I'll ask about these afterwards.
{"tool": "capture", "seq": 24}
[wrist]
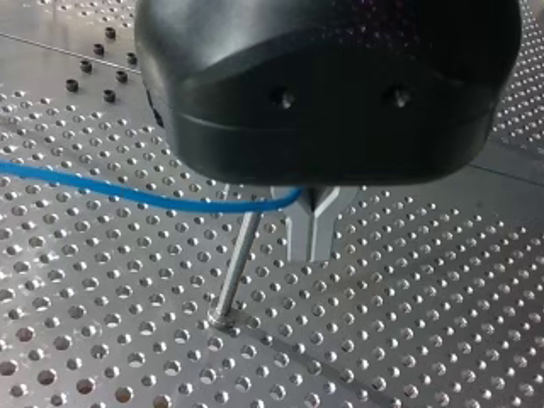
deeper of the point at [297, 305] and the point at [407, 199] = The point at [407, 199].
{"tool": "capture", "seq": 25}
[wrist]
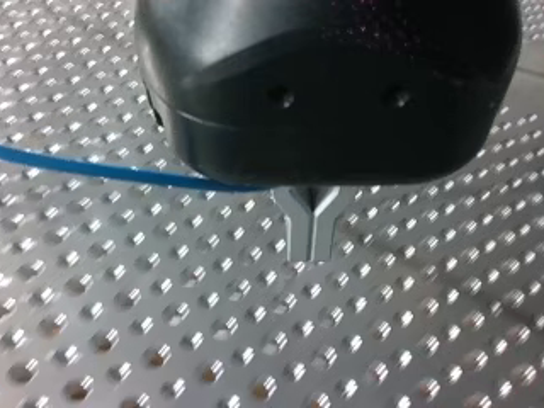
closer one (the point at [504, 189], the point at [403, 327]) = The point at [403, 327].
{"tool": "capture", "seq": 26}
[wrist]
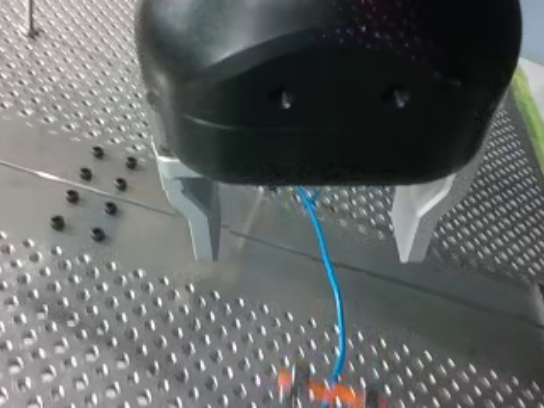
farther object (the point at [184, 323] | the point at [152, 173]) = The point at [152, 173].
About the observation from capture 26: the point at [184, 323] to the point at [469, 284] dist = 28.5 centimetres.
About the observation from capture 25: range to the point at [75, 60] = 31.8 centimetres.
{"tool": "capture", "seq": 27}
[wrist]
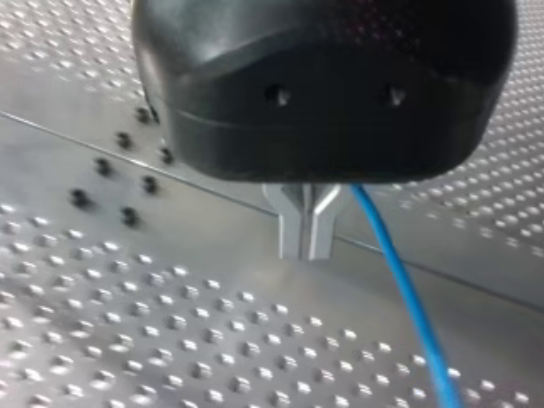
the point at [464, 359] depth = 29.9 centimetres.
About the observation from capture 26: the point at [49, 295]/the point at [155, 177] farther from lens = The point at [155, 177].
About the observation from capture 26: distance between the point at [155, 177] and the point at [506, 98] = 63.6 centimetres.
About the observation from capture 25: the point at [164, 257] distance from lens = 21.7 centimetres.
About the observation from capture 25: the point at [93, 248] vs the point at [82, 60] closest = The point at [93, 248].
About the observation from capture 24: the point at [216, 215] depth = 36.7 centimetres.
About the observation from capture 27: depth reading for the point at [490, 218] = 39.2 centimetres.
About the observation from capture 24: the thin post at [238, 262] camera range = 26.5 centimetres.
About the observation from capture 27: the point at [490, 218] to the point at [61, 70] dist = 33.7 centimetres.
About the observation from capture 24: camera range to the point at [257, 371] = 29.1 centimetres.
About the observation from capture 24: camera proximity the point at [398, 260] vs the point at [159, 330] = The point at [159, 330].
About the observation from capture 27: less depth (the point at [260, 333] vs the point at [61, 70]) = The point at [260, 333].
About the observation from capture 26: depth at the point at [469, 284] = 49.9 centimetres.
